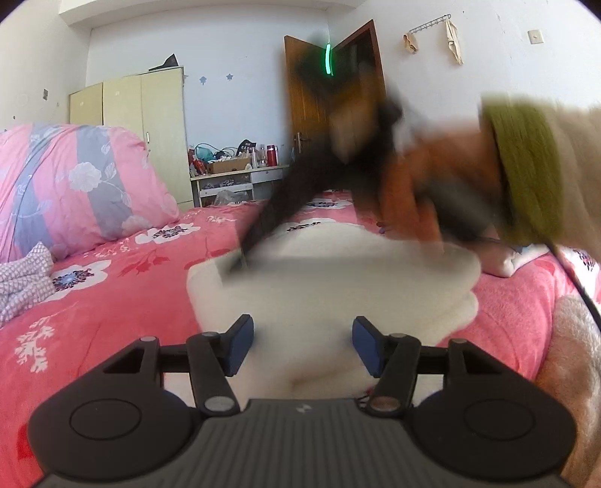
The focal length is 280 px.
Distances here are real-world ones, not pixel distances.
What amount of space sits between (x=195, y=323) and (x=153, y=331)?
5.3cm

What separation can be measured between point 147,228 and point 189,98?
202.1 cm

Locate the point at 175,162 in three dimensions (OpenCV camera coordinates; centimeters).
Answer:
(-102.4, -78.6, 203.7)

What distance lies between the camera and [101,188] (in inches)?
28.60

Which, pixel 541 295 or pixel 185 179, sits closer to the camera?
pixel 541 295

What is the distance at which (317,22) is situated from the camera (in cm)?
243.4

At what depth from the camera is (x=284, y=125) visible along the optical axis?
8.685ft

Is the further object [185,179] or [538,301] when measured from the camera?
[185,179]

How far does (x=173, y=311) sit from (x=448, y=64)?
2.077 meters

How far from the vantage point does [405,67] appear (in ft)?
5.738

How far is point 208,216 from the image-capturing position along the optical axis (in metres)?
1.099

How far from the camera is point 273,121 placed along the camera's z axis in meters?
2.604

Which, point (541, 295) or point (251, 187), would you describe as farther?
point (251, 187)

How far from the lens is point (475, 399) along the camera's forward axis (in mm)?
55

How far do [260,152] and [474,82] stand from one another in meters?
1.847

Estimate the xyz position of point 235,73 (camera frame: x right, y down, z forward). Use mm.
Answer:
(-665, -1863, 2331)

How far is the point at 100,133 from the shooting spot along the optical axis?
0.776 metres

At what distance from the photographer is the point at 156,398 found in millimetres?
58

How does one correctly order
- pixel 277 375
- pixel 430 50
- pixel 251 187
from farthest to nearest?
pixel 251 187 > pixel 430 50 > pixel 277 375

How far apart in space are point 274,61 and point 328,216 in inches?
100.28

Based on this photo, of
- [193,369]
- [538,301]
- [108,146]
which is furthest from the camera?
[108,146]

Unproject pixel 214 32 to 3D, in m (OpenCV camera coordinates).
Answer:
(-0.903, -2.329, 2.100)

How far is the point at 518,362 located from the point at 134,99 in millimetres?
2590
